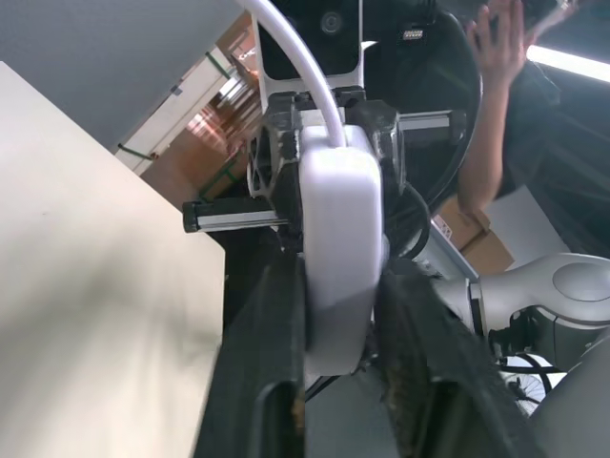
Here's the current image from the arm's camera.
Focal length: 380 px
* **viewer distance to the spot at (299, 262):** 0.09 m.
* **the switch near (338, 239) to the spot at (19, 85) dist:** 0.56 m.
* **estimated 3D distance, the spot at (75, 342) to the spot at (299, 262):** 0.23 m.
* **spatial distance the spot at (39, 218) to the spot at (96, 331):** 0.12 m.
